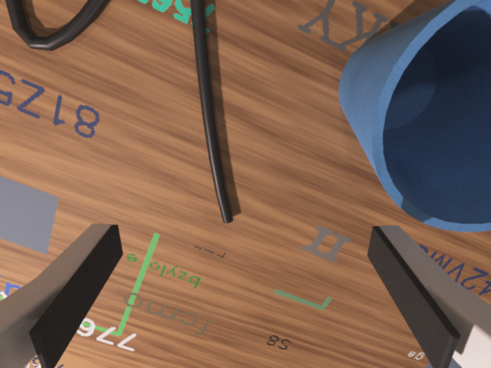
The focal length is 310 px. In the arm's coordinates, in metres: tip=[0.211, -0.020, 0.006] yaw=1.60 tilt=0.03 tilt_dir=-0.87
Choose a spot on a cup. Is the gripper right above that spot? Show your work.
Cup: at (428, 113)
Going straight down, the gripper lands at: (249, 148)
Error right in the image ≈ 0.092 m
Error up in the image ≈ 0.022 m
Image right, in the arm's axes = (cos(yaw), sin(yaw)) = (cos(1.60), sin(1.60)) = (-0.029, 1.000)
Image up, in the arm's axes = (-sin(yaw), cos(yaw)) = (-1.000, -0.029)
Move = error right × image right + error up × image up = 0.092 × (-0.029, 1.000) + 0.022 × (-1.000, -0.029) = (-0.025, 0.091) m
Goal = tip + move = (0.211, -0.020) + (-0.025, 0.091) = (0.186, 0.071) m
Length of the move = √((-0.025)² + 0.091²) = 0.094 m
Lined up (within 0.02 m)? 0.094 ≥ 0.02, so no
